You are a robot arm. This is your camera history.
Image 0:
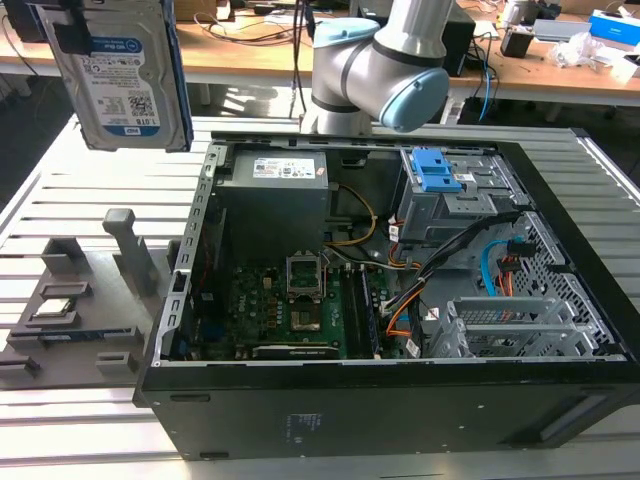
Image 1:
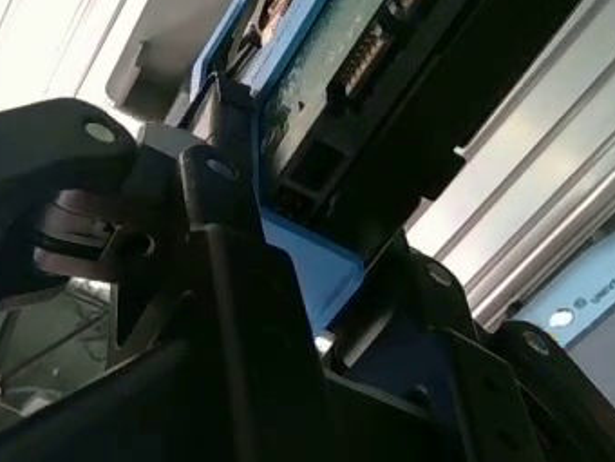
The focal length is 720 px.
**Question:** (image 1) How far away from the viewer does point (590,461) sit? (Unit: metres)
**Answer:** 0.106 metres

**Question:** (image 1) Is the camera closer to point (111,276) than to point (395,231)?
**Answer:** yes

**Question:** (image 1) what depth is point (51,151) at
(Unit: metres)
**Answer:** 0.096 metres

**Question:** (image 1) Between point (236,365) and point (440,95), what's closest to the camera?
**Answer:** point (236,365)

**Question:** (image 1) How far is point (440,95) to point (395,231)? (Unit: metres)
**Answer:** 0.026 metres

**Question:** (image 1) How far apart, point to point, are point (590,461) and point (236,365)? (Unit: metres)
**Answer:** 0.059 metres

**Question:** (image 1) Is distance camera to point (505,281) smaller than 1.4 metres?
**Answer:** yes

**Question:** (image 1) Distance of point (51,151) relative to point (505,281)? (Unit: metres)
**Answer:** 0.536 metres

